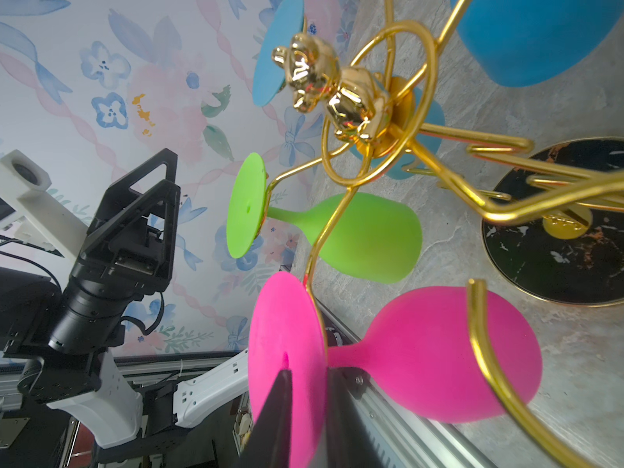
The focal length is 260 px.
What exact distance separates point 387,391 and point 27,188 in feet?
0.959

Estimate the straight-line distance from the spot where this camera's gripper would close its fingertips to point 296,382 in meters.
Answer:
0.009

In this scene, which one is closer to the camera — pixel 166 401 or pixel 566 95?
pixel 566 95

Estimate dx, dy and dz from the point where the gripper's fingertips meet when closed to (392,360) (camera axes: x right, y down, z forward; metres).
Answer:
(0.041, 0.010, 0.039)

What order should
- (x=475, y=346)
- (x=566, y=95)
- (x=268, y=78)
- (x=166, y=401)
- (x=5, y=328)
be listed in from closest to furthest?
1. (x=475, y=346)
2. (x=268, y=78)
3. (x=5, y=328)
4. (x=566, y=95)
5. (x=166, y=401)

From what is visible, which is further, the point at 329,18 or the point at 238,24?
the point at 329,18

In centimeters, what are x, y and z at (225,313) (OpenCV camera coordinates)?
(-24.4, 20.7, 73.5)

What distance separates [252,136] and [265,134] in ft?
0.112

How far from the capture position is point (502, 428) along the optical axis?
11.59 inches

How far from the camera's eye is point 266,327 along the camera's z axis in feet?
0.419

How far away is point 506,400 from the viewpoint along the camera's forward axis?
0.218 ft

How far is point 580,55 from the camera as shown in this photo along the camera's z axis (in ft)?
0.580

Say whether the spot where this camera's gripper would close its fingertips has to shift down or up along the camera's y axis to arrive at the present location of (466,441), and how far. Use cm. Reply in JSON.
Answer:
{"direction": "down", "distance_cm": 18.7}

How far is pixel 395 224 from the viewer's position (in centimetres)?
24.9

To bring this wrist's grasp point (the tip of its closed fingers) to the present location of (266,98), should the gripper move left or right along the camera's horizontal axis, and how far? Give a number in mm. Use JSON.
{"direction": "left", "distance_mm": 35}

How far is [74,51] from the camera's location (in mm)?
451

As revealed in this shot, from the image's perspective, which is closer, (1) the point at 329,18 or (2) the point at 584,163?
(2) the point at 584,163

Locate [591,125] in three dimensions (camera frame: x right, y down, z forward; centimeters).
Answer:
(28.9, -10.4, 27.2)

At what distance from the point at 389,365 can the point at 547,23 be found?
0.211 meters

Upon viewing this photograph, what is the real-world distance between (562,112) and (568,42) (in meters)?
0.170

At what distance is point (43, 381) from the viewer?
0.271 m

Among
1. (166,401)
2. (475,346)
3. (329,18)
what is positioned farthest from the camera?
(329,18)

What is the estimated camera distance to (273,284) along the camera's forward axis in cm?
12.8

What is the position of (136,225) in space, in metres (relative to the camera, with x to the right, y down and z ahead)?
(-0.156, -0.007, 0.232)

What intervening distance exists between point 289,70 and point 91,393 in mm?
422

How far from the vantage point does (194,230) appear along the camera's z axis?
0.629 metres

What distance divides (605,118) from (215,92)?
0.625m
